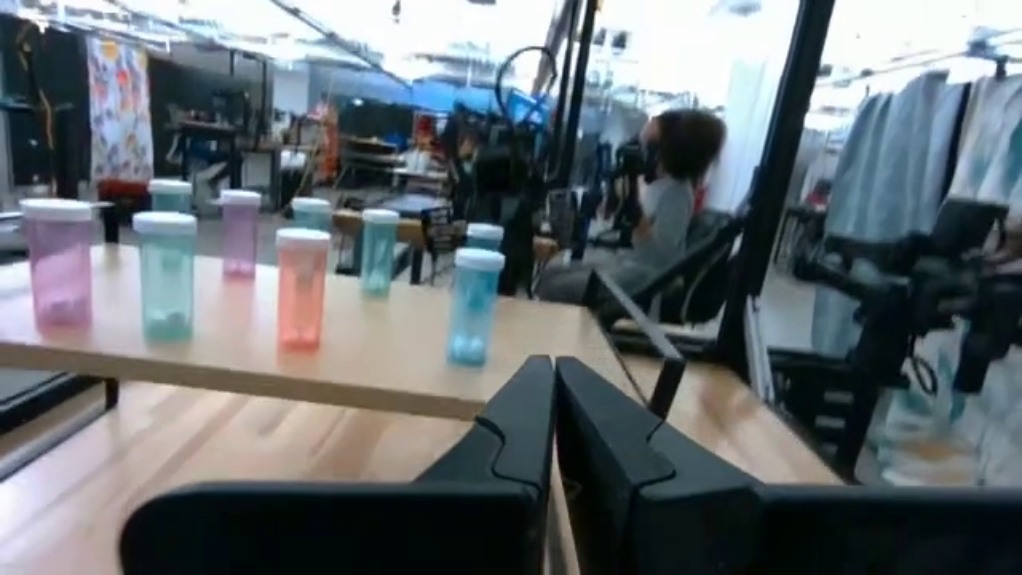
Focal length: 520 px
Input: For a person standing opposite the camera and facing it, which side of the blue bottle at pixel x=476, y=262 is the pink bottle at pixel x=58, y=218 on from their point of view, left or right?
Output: right
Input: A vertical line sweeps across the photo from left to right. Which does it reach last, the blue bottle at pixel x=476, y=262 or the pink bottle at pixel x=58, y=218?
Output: the blue bottle
